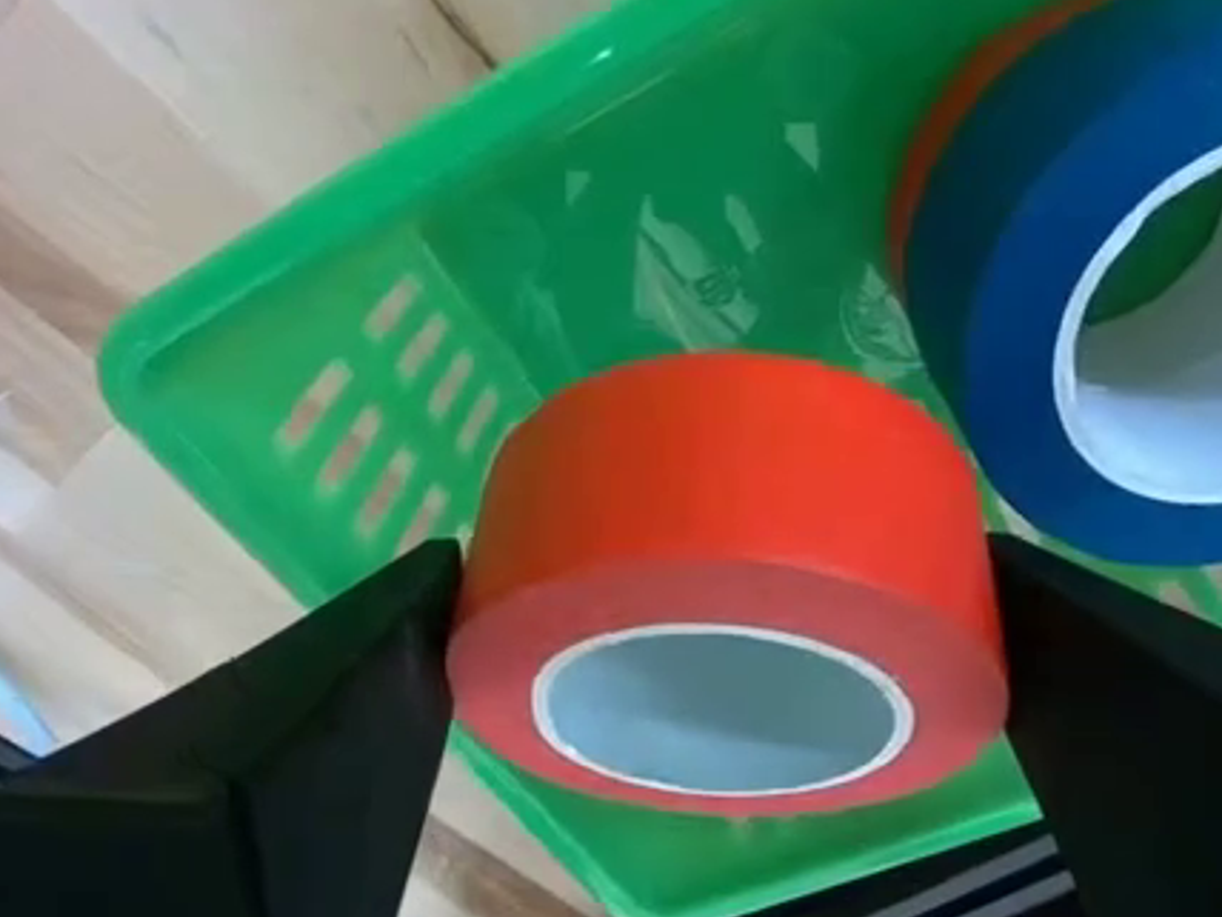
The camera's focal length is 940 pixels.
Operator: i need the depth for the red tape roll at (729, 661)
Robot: It's 107 millimeters away.
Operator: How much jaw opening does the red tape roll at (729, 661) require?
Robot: I'd say 49 millimeters.
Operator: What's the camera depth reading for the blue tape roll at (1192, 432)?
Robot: Looks like 112 millimeters.
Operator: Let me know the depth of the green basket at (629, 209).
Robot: It's about 137 millimeters away.
